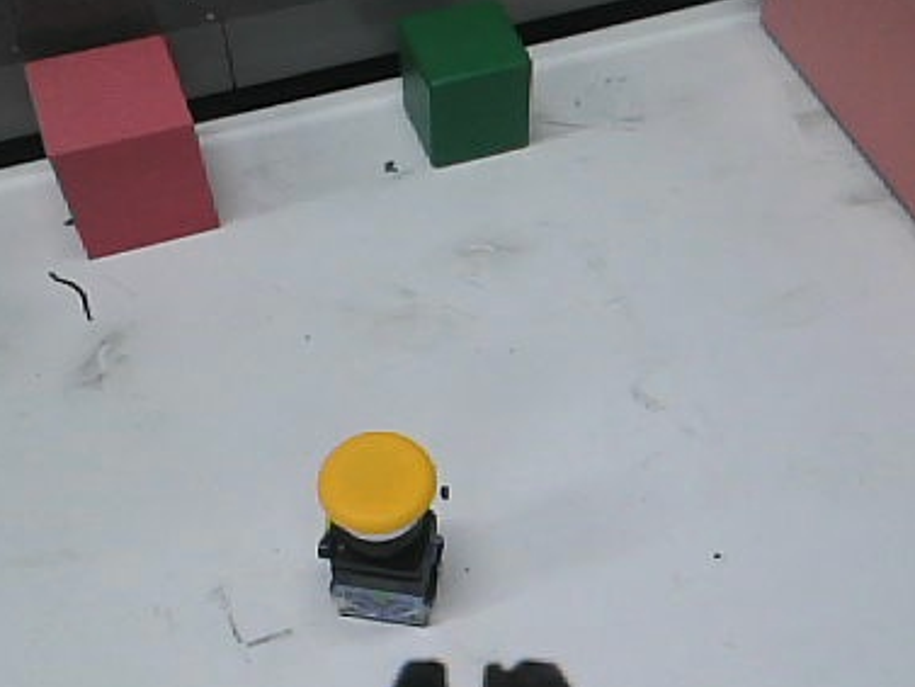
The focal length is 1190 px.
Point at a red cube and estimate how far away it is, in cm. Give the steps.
Location: (115, 122)
Endpoints: (51, 164), (192, 127)
Size in pixels = sqrt((192 - 51)^2 + (164 - 127)^2) = 146 px
Physical size: about 5.7 cm
Distance = focal length * physical size / size in pixels = 1190 * 5.7 / 146 = 46.5 cm
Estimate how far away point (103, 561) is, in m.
0.436
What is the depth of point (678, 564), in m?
0.437
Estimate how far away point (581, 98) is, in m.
0.581
